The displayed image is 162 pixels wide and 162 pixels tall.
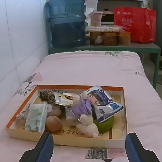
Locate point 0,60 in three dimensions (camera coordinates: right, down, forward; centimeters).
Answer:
(-29.5, -8.1, 53.7)

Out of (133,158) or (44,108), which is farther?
(44,108)

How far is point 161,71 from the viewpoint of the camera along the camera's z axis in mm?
1975

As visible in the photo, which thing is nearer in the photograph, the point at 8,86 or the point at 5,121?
the point at 5,121

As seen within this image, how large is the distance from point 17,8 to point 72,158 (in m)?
0.655

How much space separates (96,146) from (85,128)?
0.154 feet

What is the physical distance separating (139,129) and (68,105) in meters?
0.191

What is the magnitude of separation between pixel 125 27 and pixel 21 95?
970 millimetres

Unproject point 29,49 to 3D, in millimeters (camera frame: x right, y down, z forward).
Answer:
(-270, -166, 806)

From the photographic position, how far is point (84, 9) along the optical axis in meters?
1.113

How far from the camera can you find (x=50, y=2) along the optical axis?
1026mm

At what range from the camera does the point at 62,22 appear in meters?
1.104

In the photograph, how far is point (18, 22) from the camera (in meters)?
0.663

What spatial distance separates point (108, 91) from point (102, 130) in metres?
0.177

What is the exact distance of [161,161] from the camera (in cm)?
28.0

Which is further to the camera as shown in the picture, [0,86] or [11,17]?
[11,17]

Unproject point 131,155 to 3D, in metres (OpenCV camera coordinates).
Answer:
(0.033, 0.049, 0.094)

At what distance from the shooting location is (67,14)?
1.068m

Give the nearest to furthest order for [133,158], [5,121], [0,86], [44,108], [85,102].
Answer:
1. [133,158]
2. [85,102]
3. [44,108]
4. [5,121]
5. [0,86]

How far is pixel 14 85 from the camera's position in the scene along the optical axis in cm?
64.0

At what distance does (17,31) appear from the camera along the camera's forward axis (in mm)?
667

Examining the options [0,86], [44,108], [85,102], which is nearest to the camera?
[85,102]

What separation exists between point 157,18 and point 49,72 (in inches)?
72.35
